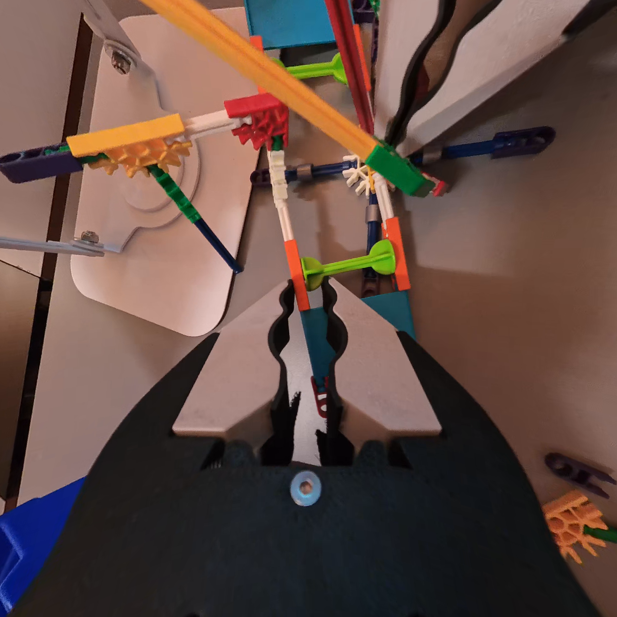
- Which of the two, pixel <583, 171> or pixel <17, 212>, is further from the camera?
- Pixel <17, 212>.
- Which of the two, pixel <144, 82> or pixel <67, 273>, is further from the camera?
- Pixel <67, 273>.
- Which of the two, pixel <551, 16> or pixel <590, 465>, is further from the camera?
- Pixel <590, 465>.
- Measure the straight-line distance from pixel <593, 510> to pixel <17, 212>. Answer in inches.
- About 19.3 inches.
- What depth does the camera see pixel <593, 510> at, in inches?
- About 4.8 inches.
